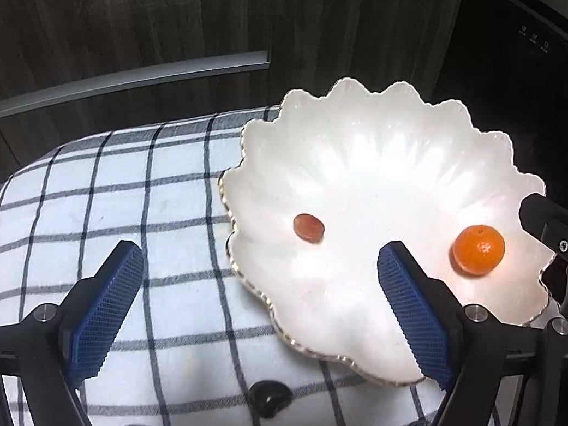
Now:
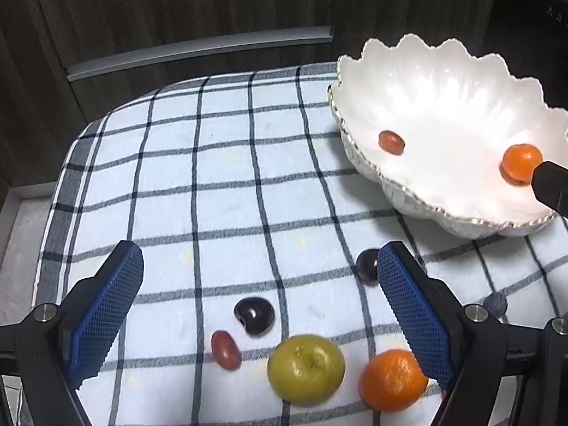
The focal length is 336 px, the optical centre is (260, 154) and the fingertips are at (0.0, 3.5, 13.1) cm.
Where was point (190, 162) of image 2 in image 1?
[77, 252]
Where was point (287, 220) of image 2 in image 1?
[175, 334]
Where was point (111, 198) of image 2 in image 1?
[3, 291]
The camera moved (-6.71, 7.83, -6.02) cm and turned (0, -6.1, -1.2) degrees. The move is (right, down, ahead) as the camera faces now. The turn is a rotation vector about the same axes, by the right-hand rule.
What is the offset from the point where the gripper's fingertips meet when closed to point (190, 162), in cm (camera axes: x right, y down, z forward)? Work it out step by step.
Same point in image 1: (77, 252)
Lens distortion: too large to triangulate
Depth ≈ 34.0 cm
Right of the camera = (x − centre x) × depth ÷ focal length = (190 − 260) × 34.0 ÷ 336 = -7.1 cm
Down from the camera = (y − centre y) × depth ÷ focal length = (162 − 154) × 34.0 ÷ 336 = 0.8 cm
Offset = (right, down, depth) − fingertips = (-7.1, 0.8, 34.0) − (0.0, 3.5, 13.1) = (-7.1, -2.7, 20.9) cm
Between the fingers? no
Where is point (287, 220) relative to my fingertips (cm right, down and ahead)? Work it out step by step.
Same point in image 1: (175, 334)
Lens distortion: too large to triangulate
Depth ≈ 28.8 cm
Right of the camera = (x − centre x) × depth ÷ focal length = (287 − 260) × 28.8 ÷ 336 = 2.3 cm
Down from the camera = (y − centre y) × depth ÷ focal length = (220 − 154) × 28.8 ÷ 336 = 5.7 cm
Offset = (right, down, depth) − fingertips = (2.3, 5.7, 28.8) − (0.0, 3.5, 13.1) = (2.3, 2.2, 15.7) cm
Between the fingers? no
